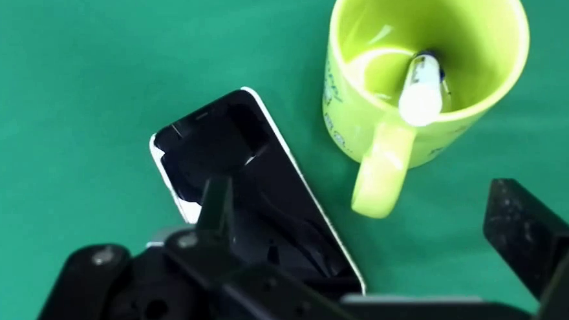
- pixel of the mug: (x=389, y=162)
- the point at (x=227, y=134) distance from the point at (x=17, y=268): 147 mm
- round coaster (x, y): No round coaster in view
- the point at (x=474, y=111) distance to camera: 196 mm
